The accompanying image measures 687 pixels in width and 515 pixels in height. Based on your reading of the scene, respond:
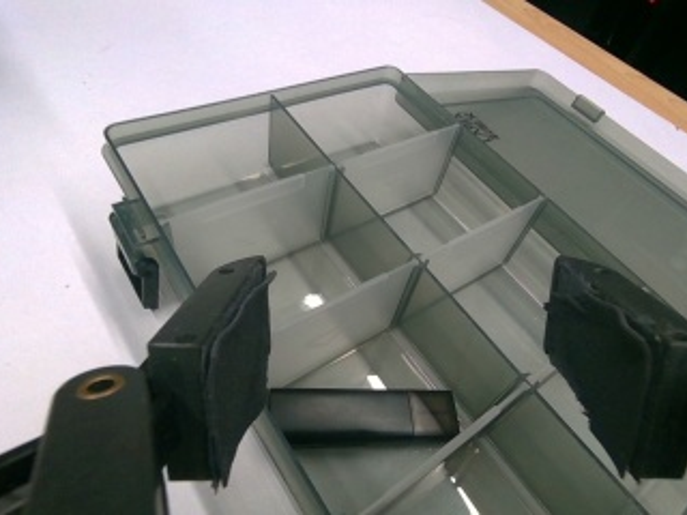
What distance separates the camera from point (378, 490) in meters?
0.14

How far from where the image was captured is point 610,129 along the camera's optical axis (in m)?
0.28

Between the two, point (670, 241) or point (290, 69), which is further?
point (290, 69)

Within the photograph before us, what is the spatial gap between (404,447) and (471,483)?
0.077ft

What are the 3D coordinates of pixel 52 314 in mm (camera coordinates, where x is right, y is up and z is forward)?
(-99, -19, 164)

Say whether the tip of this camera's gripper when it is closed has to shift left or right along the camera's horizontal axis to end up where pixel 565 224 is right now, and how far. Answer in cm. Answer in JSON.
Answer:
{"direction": "right", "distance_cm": 6.7}

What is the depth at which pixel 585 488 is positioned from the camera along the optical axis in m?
0.12

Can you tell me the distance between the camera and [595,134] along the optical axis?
28.1cm

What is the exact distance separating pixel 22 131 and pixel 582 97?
31.0 cm

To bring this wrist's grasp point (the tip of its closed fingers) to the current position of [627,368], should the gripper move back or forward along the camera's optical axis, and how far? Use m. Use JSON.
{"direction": "back", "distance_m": 0.044}

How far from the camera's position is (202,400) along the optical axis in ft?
0.21

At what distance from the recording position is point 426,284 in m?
0.15

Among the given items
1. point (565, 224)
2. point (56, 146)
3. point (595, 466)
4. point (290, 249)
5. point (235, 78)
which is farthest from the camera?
point (235, 78)

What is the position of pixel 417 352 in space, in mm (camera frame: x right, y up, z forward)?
(27, -35, 169)

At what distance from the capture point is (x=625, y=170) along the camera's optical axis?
264 mm

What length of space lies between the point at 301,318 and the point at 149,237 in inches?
2.13

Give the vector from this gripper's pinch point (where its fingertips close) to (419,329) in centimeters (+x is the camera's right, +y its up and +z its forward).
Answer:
(1.1, -1.9, 5.0)

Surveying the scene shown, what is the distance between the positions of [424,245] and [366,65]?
0.499 feet

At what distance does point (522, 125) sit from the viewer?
0.883 ft

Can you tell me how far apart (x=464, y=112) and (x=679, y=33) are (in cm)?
173.6

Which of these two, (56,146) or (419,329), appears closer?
(419,329)

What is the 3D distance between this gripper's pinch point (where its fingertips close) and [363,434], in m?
0.06

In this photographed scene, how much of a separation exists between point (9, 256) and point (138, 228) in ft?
0.21

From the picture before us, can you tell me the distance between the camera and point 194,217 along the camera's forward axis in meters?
0.15

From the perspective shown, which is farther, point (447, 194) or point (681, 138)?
point (681, 138)

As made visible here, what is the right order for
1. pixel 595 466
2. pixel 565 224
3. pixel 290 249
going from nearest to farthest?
1. pixel 595 466
2. pixel 565 224
3. pixel 290 249

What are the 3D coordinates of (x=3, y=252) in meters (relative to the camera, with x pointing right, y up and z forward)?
(-0.124, 0.002, 0.177)
